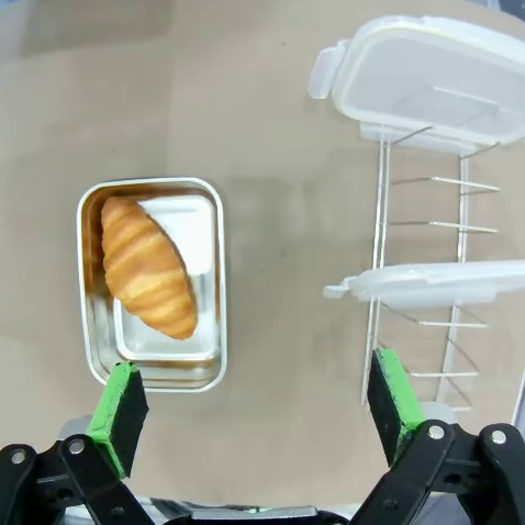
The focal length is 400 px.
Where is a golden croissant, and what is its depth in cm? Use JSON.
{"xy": [143, 264], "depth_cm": 33.5}
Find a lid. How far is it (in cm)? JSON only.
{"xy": [462, 81], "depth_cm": 24.3}
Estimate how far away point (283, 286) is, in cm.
38.3
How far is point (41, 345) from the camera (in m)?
0.40
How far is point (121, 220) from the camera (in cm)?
34.5
